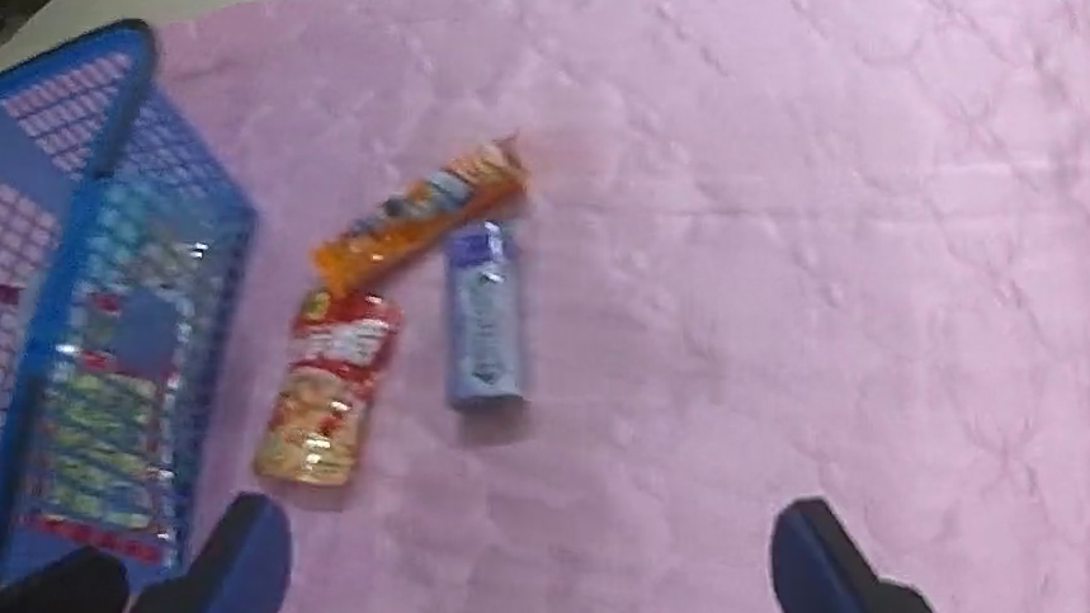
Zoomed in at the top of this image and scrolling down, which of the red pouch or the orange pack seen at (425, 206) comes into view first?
The orange pack
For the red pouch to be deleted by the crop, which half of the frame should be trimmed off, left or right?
Left
